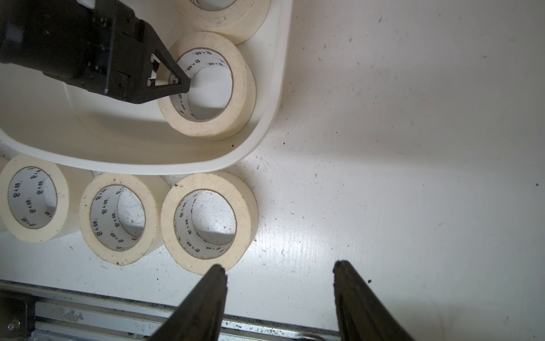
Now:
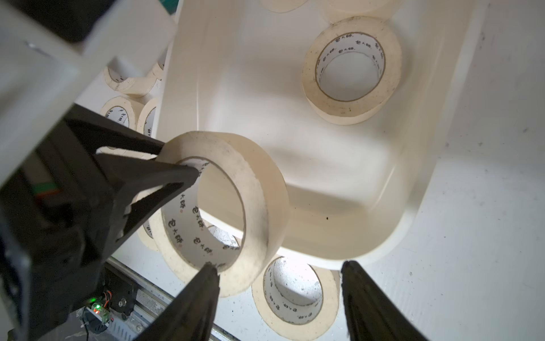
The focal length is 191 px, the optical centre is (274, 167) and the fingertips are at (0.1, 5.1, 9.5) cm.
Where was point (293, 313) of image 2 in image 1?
[216, 250]
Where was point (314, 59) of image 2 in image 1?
out of view
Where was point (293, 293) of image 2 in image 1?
[216, 234]
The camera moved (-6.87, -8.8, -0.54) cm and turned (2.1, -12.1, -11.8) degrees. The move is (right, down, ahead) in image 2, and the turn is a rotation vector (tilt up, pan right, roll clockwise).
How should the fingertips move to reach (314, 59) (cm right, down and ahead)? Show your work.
In image 1: out of view, so can't triangulate
Depth by eye: about 25.2 cm
Right of the camera: about 5.2 cm
Down from the camera: about -13.3 cm
From the fingertips = (right, down, depth) - fingertips = (5.2, -13.3, 25.2) - (0.1, 5.1, 9.5) = (5.1, -18.4, 15.7) cm
Is that point where the fingertips would close? no
